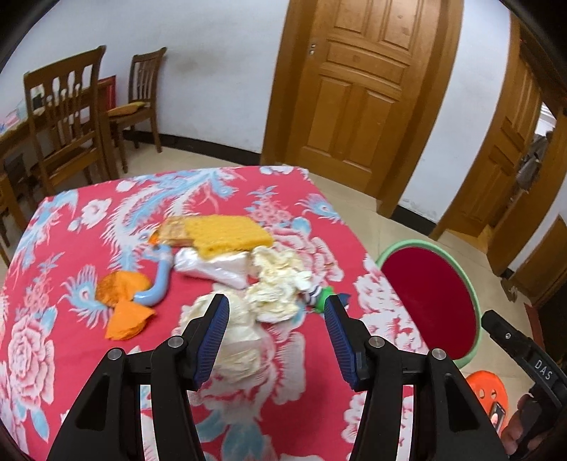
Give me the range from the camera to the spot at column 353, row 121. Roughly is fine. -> 1.25 m.
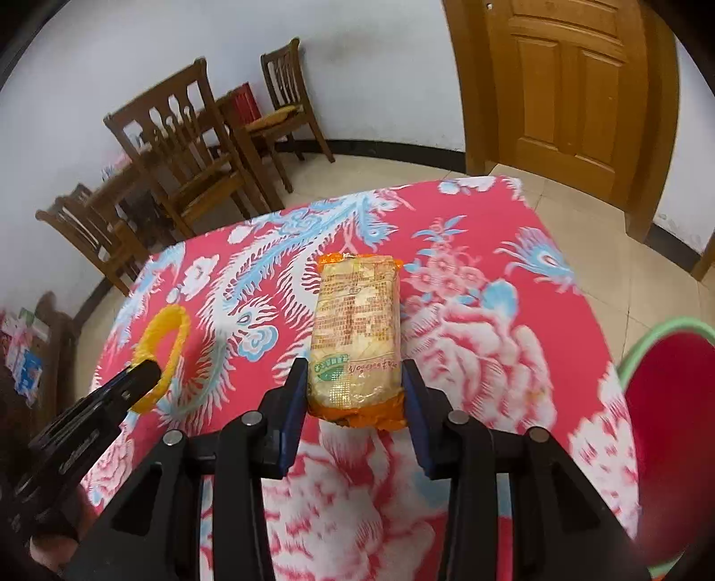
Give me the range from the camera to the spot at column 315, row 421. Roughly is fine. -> 0.16 m.
